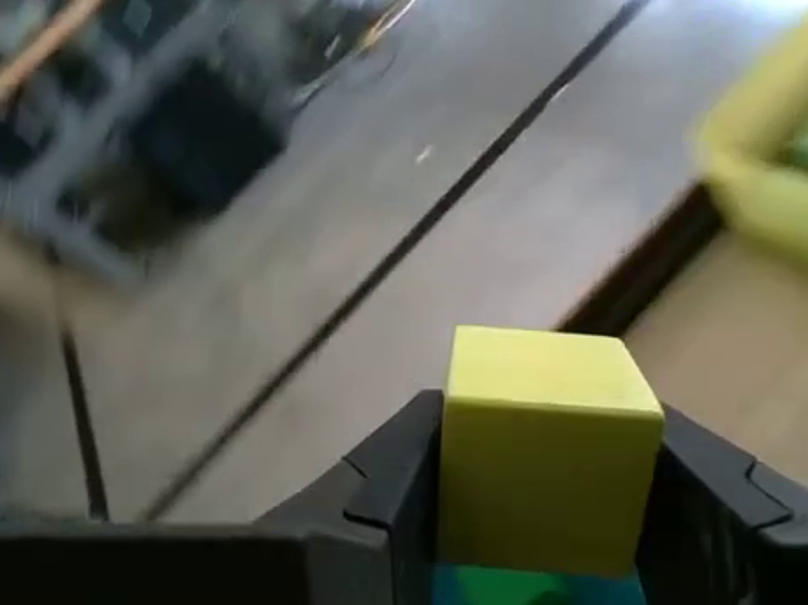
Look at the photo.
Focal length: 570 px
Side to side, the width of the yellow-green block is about 30 mm.
